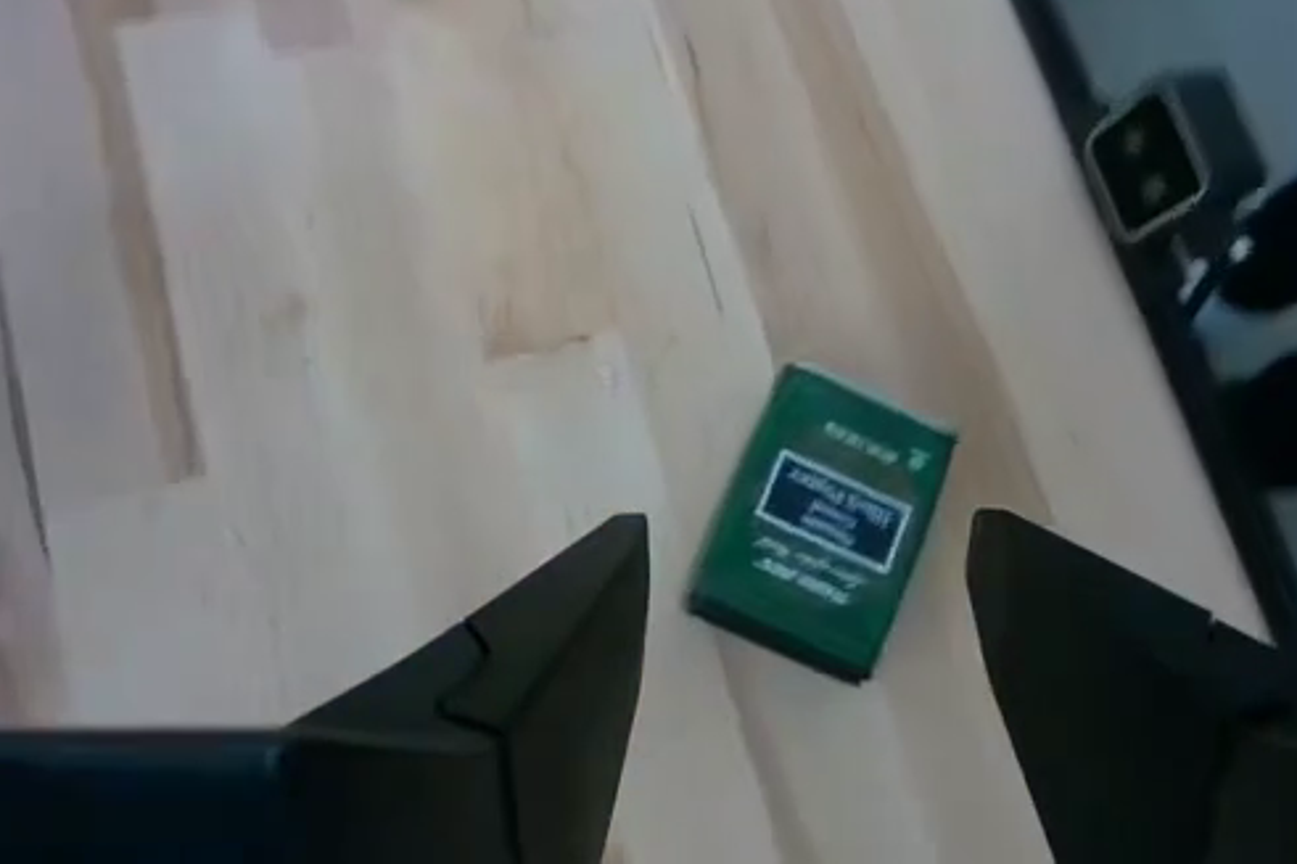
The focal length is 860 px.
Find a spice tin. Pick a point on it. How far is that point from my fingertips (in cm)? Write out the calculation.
Where the fingertips would meet: pixel (815, 546), depth ≈ 11.0 cm
Spice tin: pixel (820, 521), depth ≈ 25.1 cm
Ahead = object depth − fingertip depth = 25.1 − 11.0 = 14.1 cm
Right of the fingertips ≈ 1.4 cm
Down from the fingertips ≈ 1.8 cm
Distance = √(ahead² + right² + down²) = √(14.1² + 1.4² + 1.8²) = 14.3 cm
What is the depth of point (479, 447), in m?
0.267
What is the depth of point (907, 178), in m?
0.314
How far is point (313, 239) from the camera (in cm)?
27.4
